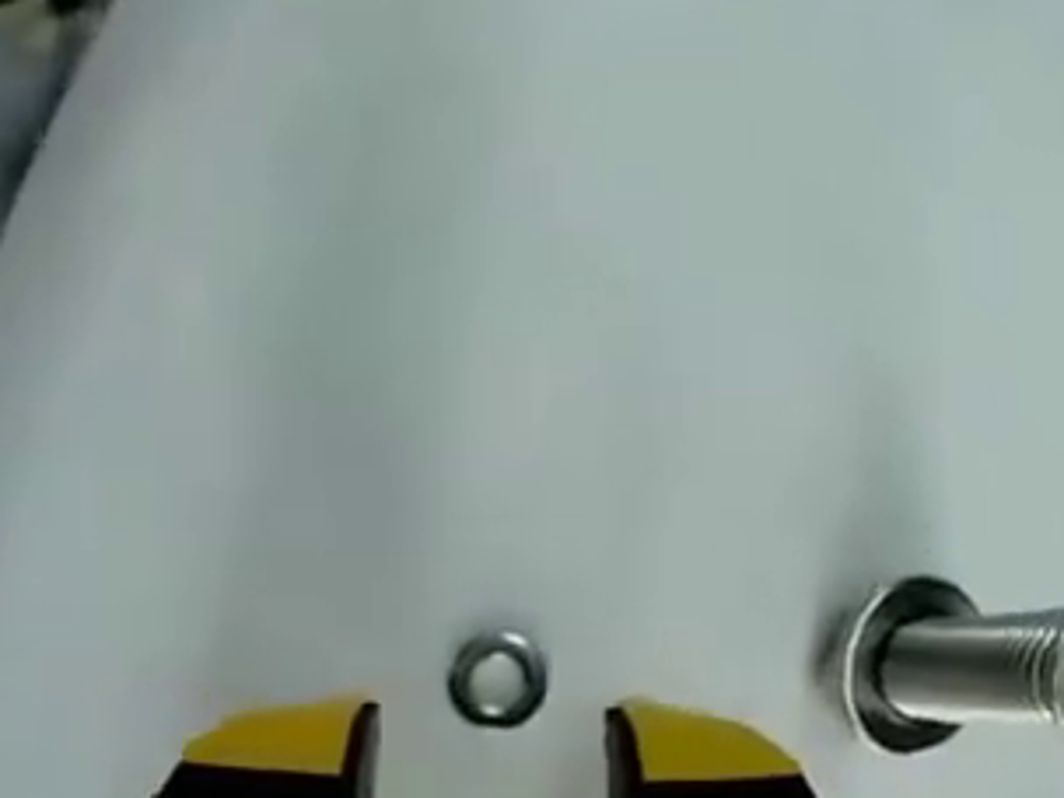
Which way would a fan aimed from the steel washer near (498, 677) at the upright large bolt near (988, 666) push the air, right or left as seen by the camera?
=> right
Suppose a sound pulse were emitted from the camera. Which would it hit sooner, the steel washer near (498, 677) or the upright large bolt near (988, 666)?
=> the upright large bolt
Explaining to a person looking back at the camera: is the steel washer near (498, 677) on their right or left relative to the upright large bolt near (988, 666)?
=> right
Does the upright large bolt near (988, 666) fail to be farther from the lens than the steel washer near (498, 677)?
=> yes
